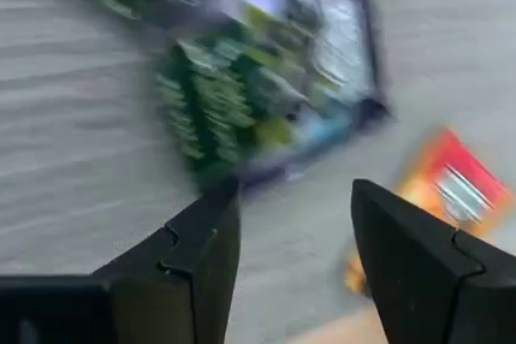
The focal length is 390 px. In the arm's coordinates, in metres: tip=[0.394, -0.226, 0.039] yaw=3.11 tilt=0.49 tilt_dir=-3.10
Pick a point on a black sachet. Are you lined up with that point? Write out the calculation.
Black sachet: at (267, 79)
Going straight down, the gripper lands at: (262, 166)
Error right in the picture: about 0.003 m
Error up in the picture: about 0.029 m
Picture right, in the arm's axes = (cos(yaw), sin(yaw)) = (cos(3.11), sin(3.11)) = (-1.000, 0.032)
Picture up, in the arm's axes = (-sin(yaw), cos(yaw)) = (-0.032, -1.000)
Move = error right * picture right + error up * picture up = 0.003 * (-1.000, 0.032) + 0.029 * (-0.032, -1.000) = (-0.004, -0.029) m
Goal = tip + move = (0.394, -0.226) + (-0.004, -0.029) = (0.390, -0.255) m
Length of the move = sqrt((-0.004)^2 + (-0.029)^2) = 0.029 m
Lined up (within 0.02 m)? 0.029 >= 0.02, so no
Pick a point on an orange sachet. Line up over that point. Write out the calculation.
Orange sachet: at (452, 194)
Going straight down, the gripper lands at: (262, 166)
Error right in the picture: about 0.096 m
Error up in the picture: about -0.032 m
Picture right, in the arm's axes = (cos(yaw), sin(yaw)) = (cos(3.11), sin(3.11)) = (-1.000, 0.032)
Picture up, in the arm's axes = (-sin(yaw), cos(yaw)) = (-0.032, -1.000)
Move = error right * picture right + error up * picture up = 0.096 * (-1.000, 0.032) + (-0.032) * (-0.032, -1.000) = (-0.095, 0.035) m
Goal = tip + move = (0.394, -0.226) + (-0.095, 0.035) = (0.299, -0.191) m
Length of the move = sqrt((-0.095)^2 + 0.035^2) = 0.101 m
Lined up already (within 0.02 m)? 0.101 >= 0.02, so no
